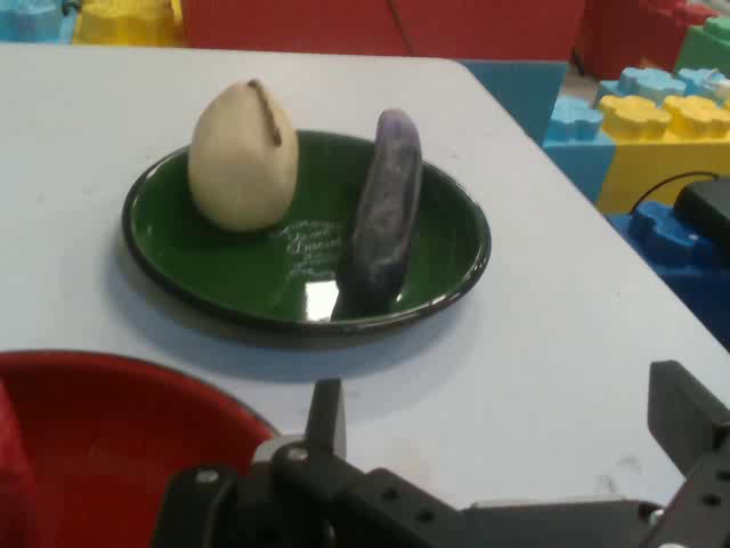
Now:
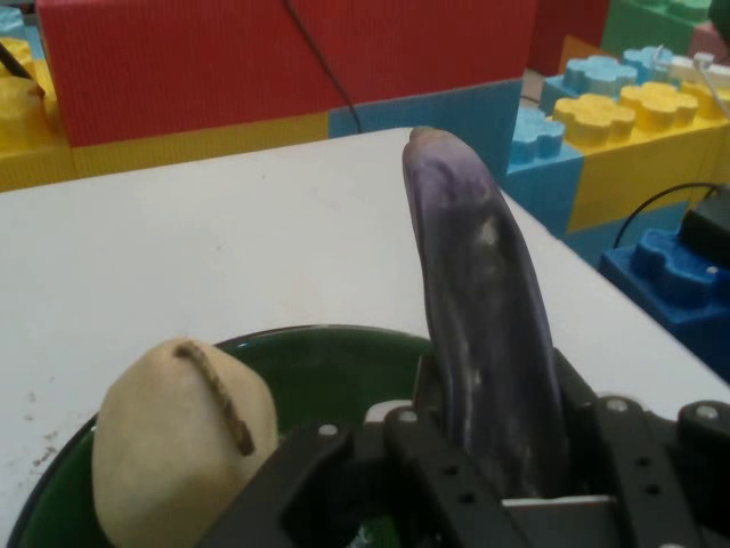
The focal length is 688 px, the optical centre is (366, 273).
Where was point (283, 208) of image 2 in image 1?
[335, 89]
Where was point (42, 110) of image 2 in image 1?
[172, 20]
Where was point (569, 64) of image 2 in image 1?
[626, 71]
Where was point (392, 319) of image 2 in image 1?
hidden
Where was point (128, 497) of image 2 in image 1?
[210, 154]
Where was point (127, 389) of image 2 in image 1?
[218, 101]
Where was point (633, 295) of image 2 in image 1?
hidden
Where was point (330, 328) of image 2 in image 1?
[345, 135]
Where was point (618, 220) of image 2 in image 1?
hidden
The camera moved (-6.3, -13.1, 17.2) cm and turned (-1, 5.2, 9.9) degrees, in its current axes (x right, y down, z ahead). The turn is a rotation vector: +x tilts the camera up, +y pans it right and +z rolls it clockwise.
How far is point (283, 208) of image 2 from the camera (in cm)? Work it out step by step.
In image 1: (335, 89)
Lens distortion: small
Corrected for the turn = (335, 89) rotated by (1, -5.2, -9.9) degrees = (239, 88)
Parallax in y = 88 - 208 = -120 px
Pixels from centre = 88 - 273 = -185 px
Depth = (focal length * move down - pixels from centre * move ahead) / parallax = (688 * (-13.1) - (-185) * 17.2) / (-120) = (-9012.8 - (-3182)) / (-120) = -5830.8 / (-120) = 48.6 cm
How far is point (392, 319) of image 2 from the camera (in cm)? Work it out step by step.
In image 1: hidden, so can't triangulate
Depth: about 40.2 cm
